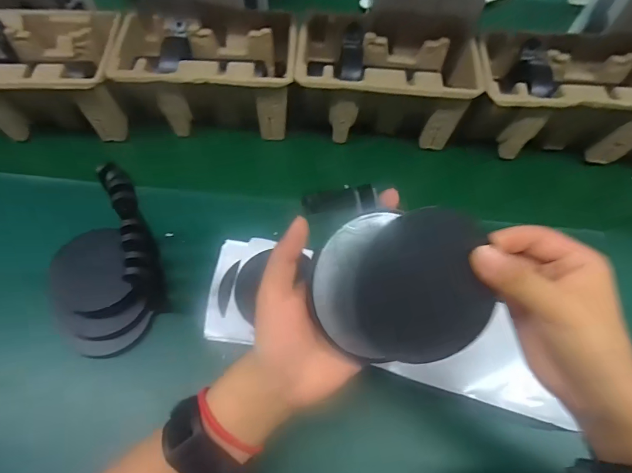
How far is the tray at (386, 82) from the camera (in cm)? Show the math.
Opposite edges: (293, 79), (483, 80)
True size ≈ 26.1 cm
Size in the image = sqrt((483 - 293)^2 + (80 - 79)^2) = 190 px
Focal length ≈ 380 px
Depth = focal length * true size / size in the image = 380 * 26.1 / 190 = 52.2 cm
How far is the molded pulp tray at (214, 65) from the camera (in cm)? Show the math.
Opposite edges: (105, 73), (293, 73)
True size ≈ 25.9 cm
Size in the image = 293 - 105 = 188 px
Depth = focal length * true size / size in the image = 380 * 25.9 / 188 = 52.4 cm
